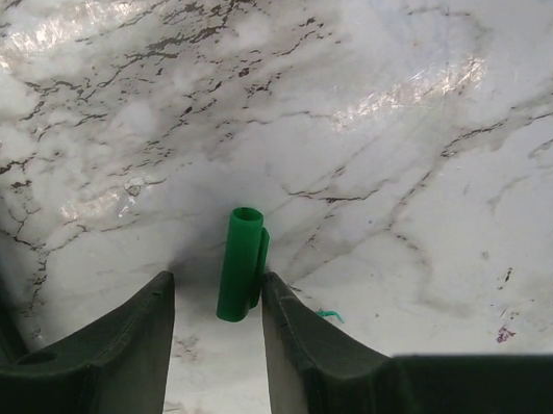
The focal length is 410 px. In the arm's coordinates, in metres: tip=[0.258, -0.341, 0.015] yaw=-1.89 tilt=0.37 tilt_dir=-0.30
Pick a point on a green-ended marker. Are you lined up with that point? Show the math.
Green-ended marker: at (247, 244)
Spot straight below the gripper: (217, 279)
Offset right in the image ≈ 0.011 m
Offset up in the image ≈ 0.018 m
Image right, in the arm's axes = (cos(yaw), sin(yaw)) = (cos(-1.89), sin(-1.89)) = (-0.314, -0.949)
Image up, in the arm's axes = (-sin(yaw), cos(yaw)) = (0.949, -0.314)
Move = offset right × image right + offset up × image up = 0.011 × (-0.314, -0.949) + 0.018 × (0.949, -0.314) = (0.014, -0.016) m
Target = tip + move = (0.258, -0.341) + (0.014, -0.016) = (0.272, -0.357) m
Distance to move = √(0.014² + (-0.016)²) = 0.021 m
Lined up (within 0.02 m)? 0.021 ≥ 0.02, so no
